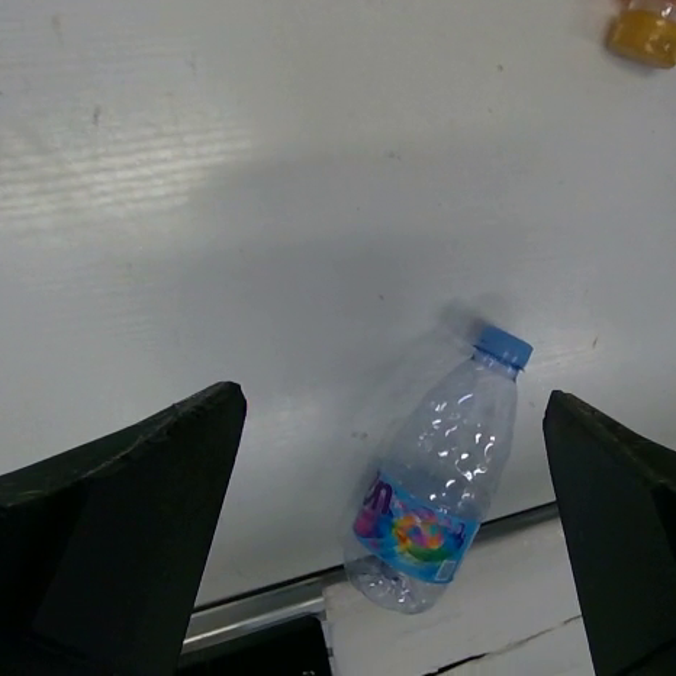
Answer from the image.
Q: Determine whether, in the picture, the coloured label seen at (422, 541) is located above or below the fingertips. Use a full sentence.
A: The coloured label seen at (422, 541) appears below the fingertips in the picture.
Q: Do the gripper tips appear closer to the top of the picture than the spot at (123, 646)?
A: Yes.
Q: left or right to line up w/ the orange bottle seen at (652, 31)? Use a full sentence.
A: To line up with the orange bottle seen at (652, 31), the gripper must shift right.
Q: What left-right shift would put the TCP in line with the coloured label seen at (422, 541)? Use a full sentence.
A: Measured sideways from the fingers, the position of the coloured label seen at (422, 541) is 1.0 cm to the right.
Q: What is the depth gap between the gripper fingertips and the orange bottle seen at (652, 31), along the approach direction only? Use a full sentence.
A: The orange bottle seen at (652, 31) lies ahead of the gripper tips, along the gripper axis, by 22.9 cm.
